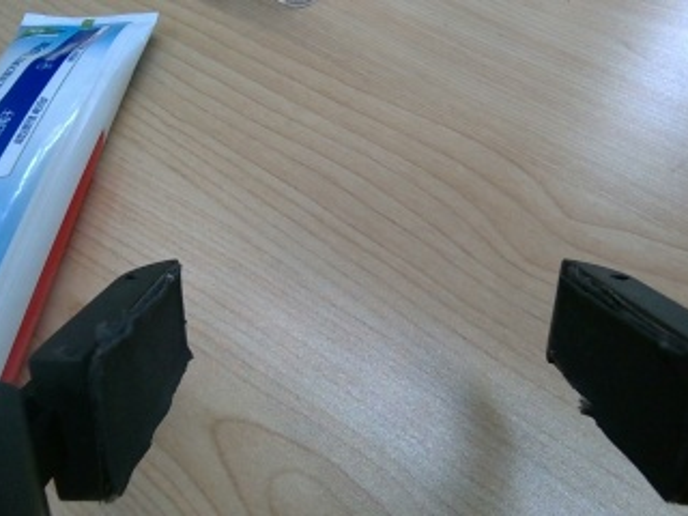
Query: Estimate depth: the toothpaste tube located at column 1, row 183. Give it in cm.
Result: 12.1 cm.
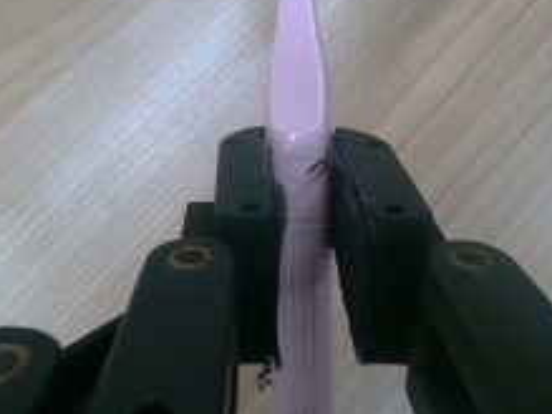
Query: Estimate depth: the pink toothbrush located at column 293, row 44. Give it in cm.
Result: 9.8 cm.
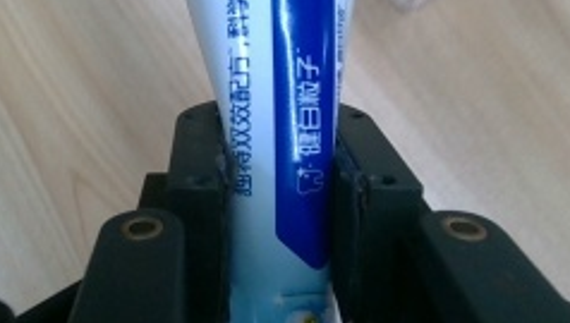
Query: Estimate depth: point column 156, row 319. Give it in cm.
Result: 5.4 cm.
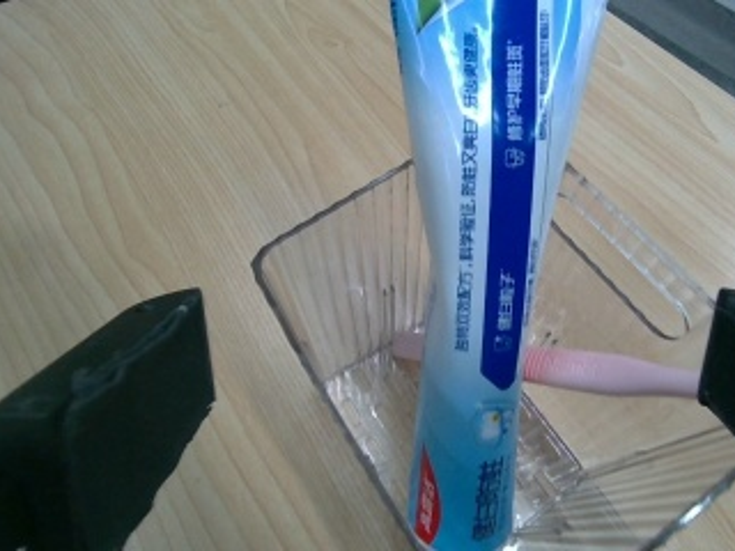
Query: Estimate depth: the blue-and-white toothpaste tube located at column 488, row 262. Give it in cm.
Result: 12.5 cm.
